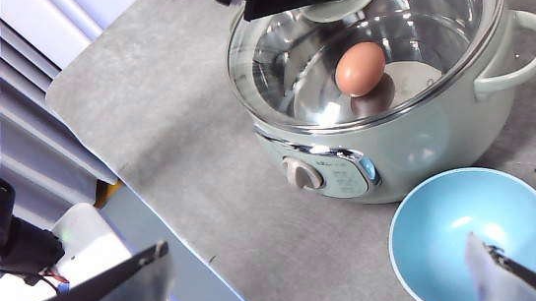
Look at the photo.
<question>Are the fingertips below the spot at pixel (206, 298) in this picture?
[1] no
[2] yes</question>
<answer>[1] no</answer>
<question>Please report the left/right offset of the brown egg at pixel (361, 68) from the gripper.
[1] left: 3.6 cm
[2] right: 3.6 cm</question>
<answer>[2] right: 3.6 cm</answer>
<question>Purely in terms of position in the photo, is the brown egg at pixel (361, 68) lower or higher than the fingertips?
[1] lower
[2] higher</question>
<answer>[2] higher</answer>
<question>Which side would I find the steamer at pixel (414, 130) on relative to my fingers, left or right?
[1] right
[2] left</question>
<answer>[1] right</answer>
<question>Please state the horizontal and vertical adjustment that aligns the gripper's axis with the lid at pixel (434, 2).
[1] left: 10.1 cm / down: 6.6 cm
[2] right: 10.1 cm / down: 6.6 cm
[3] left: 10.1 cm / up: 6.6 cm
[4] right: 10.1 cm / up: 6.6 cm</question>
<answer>[4] right: 10.1 cm / up: 6.6 cm</answer>
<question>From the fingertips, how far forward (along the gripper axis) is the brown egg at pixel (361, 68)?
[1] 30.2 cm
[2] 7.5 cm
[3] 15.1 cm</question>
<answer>[1] 30.2 cm</answer>
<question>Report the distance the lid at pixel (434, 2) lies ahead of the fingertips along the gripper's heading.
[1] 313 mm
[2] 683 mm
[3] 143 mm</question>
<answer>[1] 313 mm</answer>
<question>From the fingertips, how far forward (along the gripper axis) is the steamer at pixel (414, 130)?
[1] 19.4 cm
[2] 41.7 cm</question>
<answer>[1] 19.4 cm</answer>
